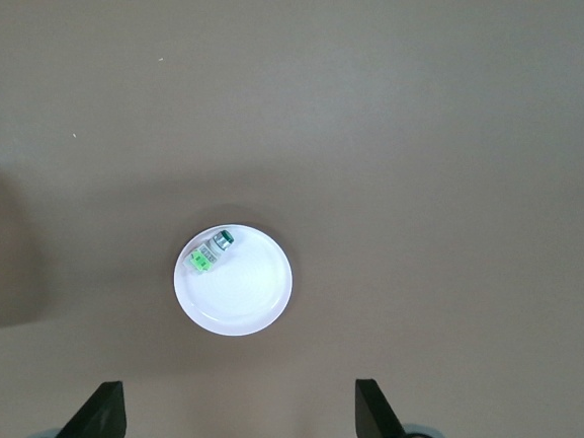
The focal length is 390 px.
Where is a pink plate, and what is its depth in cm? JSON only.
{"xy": [248, 294], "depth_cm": 63.4}
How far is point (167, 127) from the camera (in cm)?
56.8
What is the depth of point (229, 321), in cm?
64.5
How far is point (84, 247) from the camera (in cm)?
61.5
